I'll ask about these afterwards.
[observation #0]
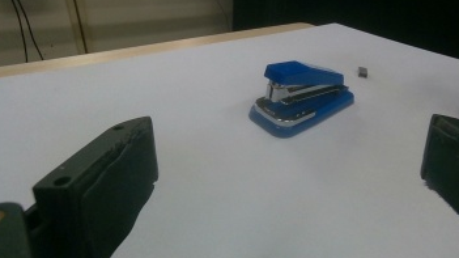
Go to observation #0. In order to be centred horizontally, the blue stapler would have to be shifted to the left.
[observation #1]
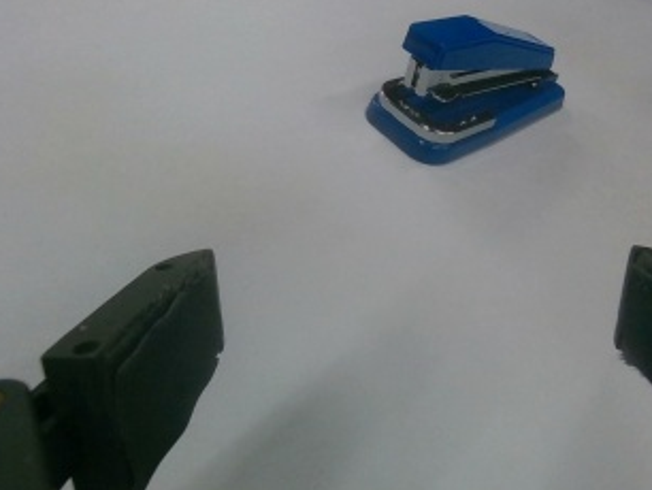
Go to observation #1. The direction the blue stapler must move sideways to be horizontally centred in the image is left.
